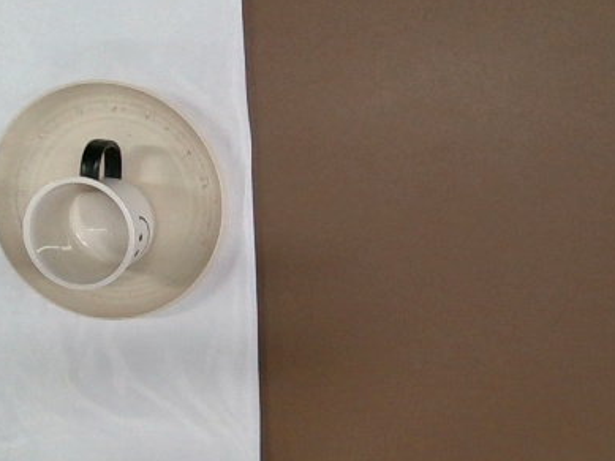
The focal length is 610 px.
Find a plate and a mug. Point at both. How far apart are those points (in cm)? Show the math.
Plate: pixel (188, 196), depth ≈ 59.0 cm
Mug: pixel (84, 234), depth ≈ 59.9 cm
Gap across the image ≈ 11.1 cm
Depth gap = 59.9 - 59.0 = 0.9 cm
Straight-line distance = sqrt(gap across the image^2 + depth gap^2) = sqrt(11.1^2 + 0.9^2) = 11.1 cm
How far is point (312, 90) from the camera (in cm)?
57.9
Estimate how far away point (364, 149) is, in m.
0.589
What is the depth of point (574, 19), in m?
0.563
